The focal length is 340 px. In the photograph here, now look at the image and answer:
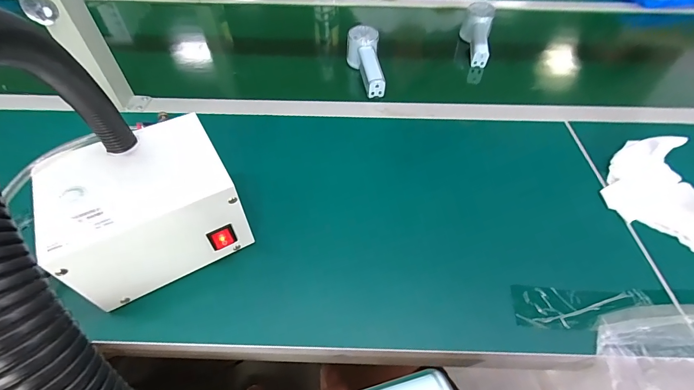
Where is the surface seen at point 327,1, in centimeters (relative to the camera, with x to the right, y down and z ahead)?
(-5.0, -48.6, 86.0)

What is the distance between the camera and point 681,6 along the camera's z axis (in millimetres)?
811

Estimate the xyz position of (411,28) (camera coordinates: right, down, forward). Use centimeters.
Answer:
(25.8, -66.1, 135.9)

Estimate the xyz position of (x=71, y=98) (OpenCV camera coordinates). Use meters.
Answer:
(-0.215, -0.075, 0.266)

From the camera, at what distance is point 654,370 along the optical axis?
1.052ft

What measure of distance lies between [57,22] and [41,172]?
0.251m

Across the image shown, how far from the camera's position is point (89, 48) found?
469 mm

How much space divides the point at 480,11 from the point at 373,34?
24.4 cm

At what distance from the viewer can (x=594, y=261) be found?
40.4 cm

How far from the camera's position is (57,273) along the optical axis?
274 mm

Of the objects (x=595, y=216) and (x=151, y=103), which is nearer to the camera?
(x=595, y=216)

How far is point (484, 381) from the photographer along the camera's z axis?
1.682ft

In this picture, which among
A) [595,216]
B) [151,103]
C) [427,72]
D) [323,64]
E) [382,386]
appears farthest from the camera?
[427,72]

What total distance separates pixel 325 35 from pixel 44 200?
0.814 metres

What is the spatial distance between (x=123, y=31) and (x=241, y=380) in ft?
3.622

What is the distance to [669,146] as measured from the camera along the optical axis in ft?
1.519

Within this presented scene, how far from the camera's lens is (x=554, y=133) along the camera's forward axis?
52.0 centimetres

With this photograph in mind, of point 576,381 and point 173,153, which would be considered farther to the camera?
point 576,381

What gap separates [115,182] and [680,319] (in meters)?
0.557

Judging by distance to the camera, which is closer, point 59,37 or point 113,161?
point 113,161

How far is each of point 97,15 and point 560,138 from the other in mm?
1167

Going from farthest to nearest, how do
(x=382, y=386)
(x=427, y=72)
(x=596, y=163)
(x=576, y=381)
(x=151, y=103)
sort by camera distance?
(x=427, y=72)
(x=151, y=103)
(x=596, y=163)
(x=576, y=381)
(x=382, y=386)

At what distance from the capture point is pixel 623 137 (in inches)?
20.27
